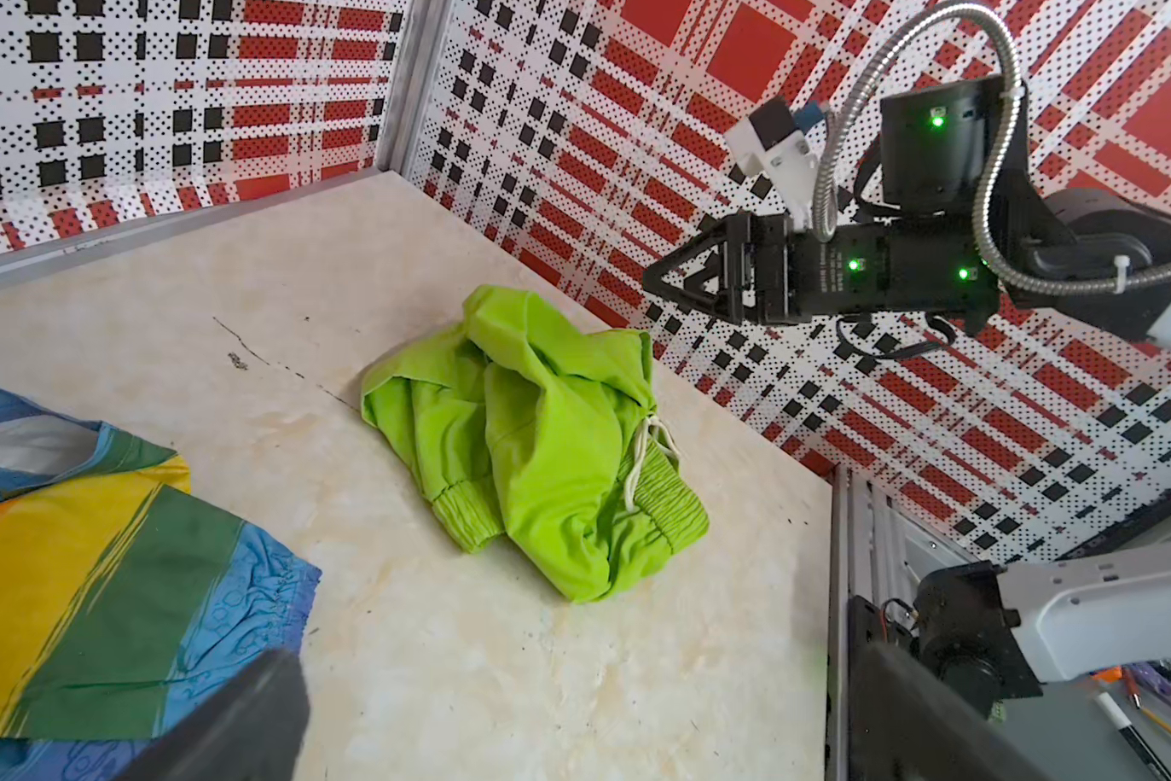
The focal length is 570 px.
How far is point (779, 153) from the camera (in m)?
0.390
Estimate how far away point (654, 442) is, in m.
0.527
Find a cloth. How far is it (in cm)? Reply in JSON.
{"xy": [512, 407], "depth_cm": 45.6}
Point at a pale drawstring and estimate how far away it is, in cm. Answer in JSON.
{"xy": [654, 435], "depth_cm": 53.8}
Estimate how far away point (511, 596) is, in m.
0.429
